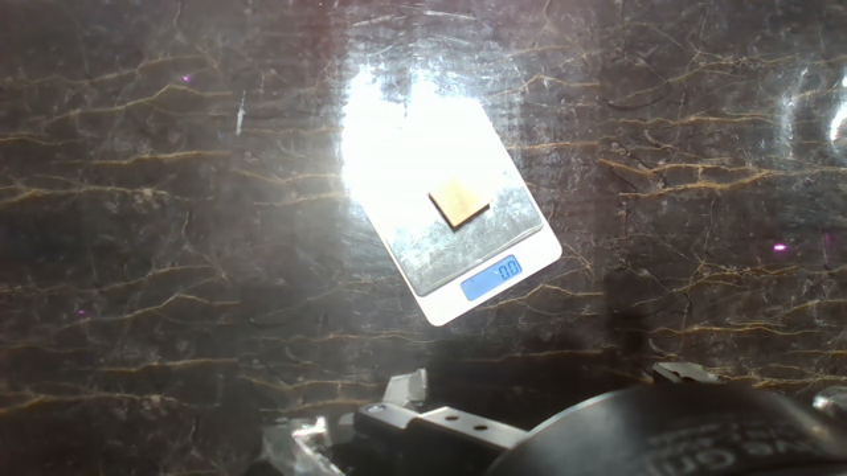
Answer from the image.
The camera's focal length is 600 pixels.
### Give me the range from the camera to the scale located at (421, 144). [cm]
Around 41.9 cm

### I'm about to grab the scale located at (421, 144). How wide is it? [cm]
Around 10.5 cm

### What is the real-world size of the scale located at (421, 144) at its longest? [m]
Around 0.173 m

